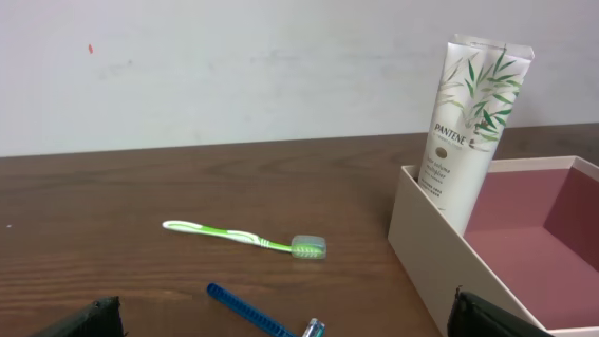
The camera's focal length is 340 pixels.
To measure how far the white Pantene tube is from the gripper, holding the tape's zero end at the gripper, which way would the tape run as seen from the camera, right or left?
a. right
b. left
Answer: a
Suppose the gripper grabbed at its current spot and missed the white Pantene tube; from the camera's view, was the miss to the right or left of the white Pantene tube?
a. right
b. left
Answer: b
